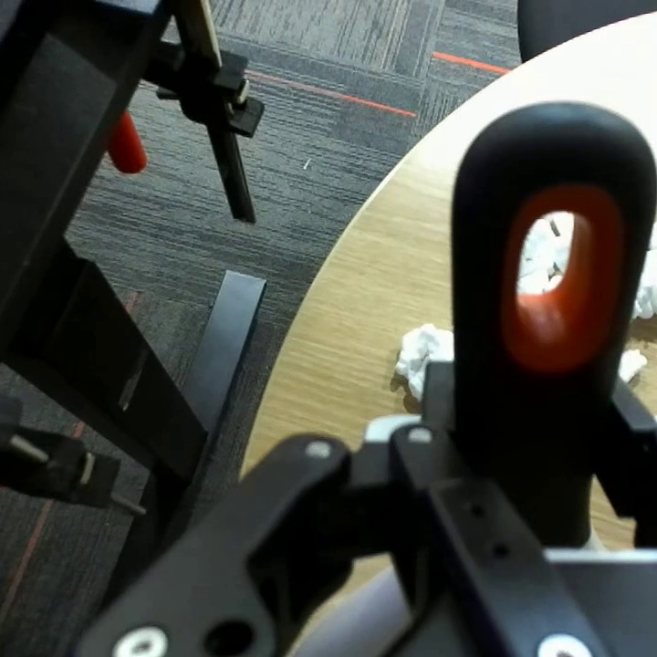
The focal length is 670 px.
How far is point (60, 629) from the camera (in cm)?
99.1
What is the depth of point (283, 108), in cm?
140.5
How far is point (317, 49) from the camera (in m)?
1.47
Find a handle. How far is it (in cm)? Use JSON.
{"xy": [559, 158], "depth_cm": 10.0}
